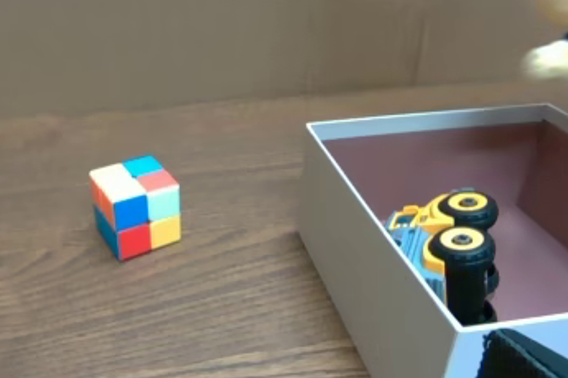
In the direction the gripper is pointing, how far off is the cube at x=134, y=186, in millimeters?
253 mm
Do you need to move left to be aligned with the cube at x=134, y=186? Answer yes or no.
Yes
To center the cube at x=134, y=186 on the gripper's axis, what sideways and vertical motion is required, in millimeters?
60 mm left and 109 mm down
